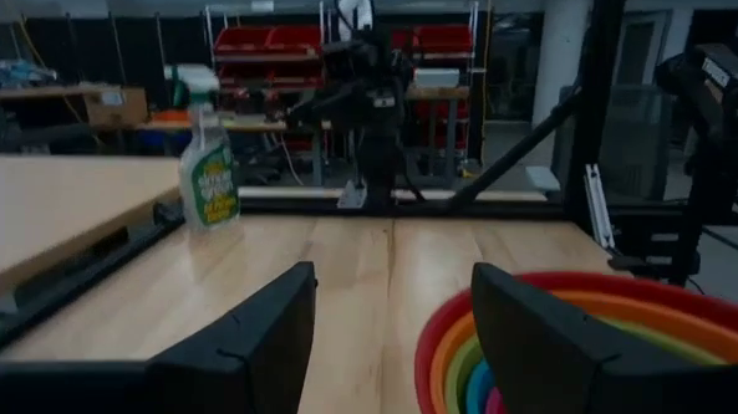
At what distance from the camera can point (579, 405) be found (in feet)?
0.210

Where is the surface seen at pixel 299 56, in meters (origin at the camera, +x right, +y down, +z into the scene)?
(-0.535, -1.154, 3.098)

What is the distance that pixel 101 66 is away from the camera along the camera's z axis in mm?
3534

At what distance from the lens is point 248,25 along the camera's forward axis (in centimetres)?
342.4

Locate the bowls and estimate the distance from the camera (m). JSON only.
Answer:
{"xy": [662, 315], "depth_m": 0.282}

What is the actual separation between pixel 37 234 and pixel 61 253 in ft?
0.221

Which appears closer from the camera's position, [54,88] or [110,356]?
[110,356]

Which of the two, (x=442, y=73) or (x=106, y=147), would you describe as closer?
(x=442, y=73)

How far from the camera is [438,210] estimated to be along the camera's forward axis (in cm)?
73.4

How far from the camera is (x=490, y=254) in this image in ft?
1.964

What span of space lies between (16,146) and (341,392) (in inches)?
129.54

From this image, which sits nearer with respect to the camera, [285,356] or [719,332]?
[285,356]

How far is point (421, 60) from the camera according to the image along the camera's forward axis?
3035 millimetres

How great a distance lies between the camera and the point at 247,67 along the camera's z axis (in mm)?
3210

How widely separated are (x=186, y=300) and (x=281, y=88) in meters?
2.790

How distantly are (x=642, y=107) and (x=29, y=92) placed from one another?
3.546 m

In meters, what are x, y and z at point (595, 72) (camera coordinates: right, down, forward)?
(0.360, -0.213, 0.641)

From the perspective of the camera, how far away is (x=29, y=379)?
3.3 centimetres
